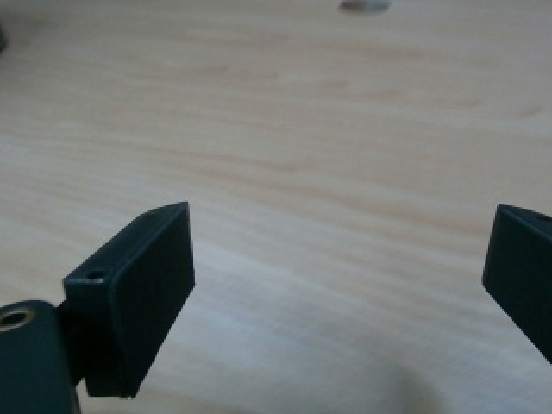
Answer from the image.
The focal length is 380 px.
nearer the camera? the spot at pixel <211, 59> or the spot at pixel <482, 323> Answer: spot at pixel <482, 323>
What's the camera's distance to the spot at pixel <287, 130>? Answer in centimetres. Answer: 21.7
I want to know how far the spot at pixel <209, 383> is from the camera. Answer in centimetres. Answer: 11.9
Out of the spot at pixel <257, 194> and the spot at pixel <230, 128>, which one is the farther away? Answer: spot at pixel <230, 128>
How long would a straight line from the spot at pixel <230, 128> to the spot at pixel <287, 130> be? Answer in centimetres. Answer: 3.4
Give me the range from the camera to the spot at pixel <478, 288>. Answer in centimetres. Answer: 13.3
Determine the distance from the spot at pixel <209, 383> to the spot at pixel <478, 288>. Answer in centimetres. Answer: 10.0
